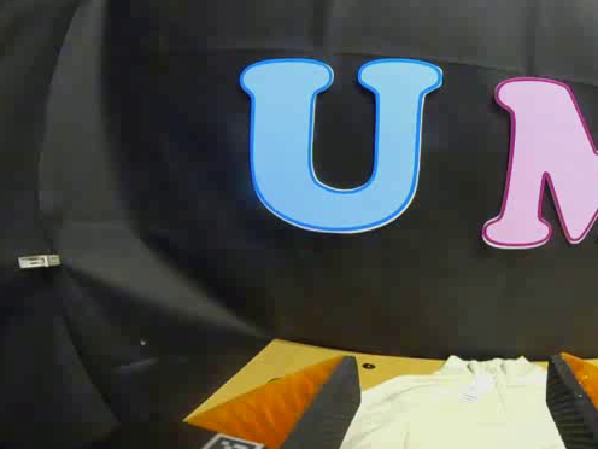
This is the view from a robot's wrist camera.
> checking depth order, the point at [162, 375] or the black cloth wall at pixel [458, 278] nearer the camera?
The black cloth wall at pixel [458, 278], it seems.
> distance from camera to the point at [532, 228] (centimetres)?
Depth: 54.1 centimetres.
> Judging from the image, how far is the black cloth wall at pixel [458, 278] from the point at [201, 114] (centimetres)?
About 58.3 centimetres apart.
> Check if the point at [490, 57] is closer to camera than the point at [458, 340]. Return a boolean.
True
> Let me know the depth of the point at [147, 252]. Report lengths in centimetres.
82.7 centimetres from the camera.
